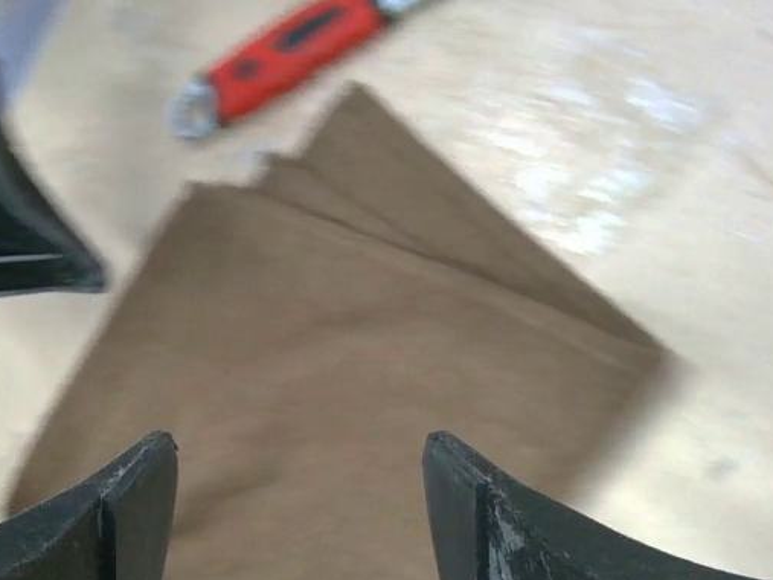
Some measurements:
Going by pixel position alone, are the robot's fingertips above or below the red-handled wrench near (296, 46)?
Below
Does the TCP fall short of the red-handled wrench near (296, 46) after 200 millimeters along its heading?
Yes
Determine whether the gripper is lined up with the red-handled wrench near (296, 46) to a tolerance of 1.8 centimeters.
No
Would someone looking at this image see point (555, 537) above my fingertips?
No
